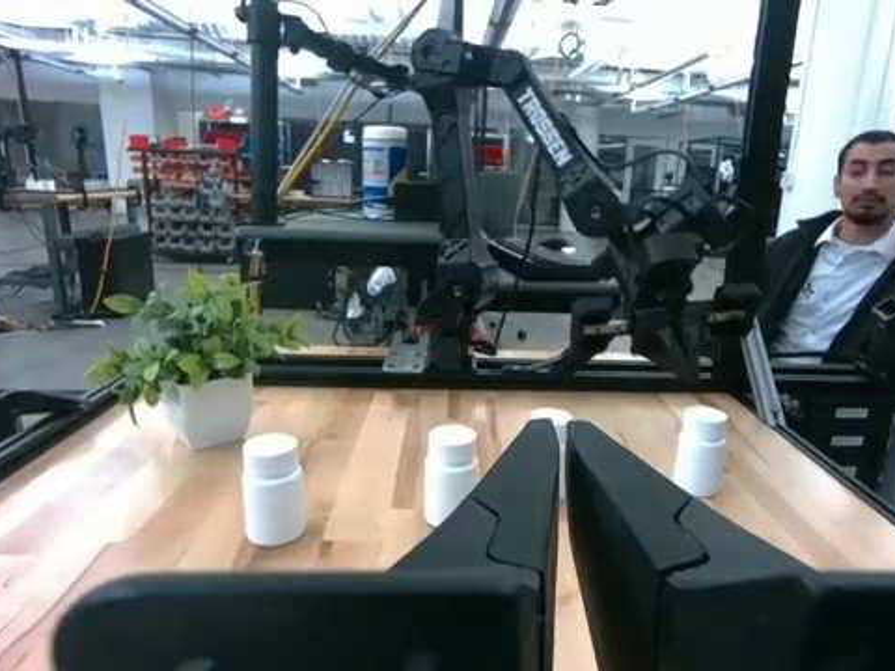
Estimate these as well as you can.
<question>please estimate depth for the round cap at (x=271, y=448)
Use centimeters.</question>
<answer>44.5 cm.</answer>
<question>What is the up/down distance the TCP must travel in the tool frame to align with the round cap at (x=271, y=448)? Use centimeters.</question>
<answer>17.1 cm down.</answer>
<question>You're trying to reach the round cap at (x=271, y=448). Move left or right?</question>
<answer>Left.</answer>
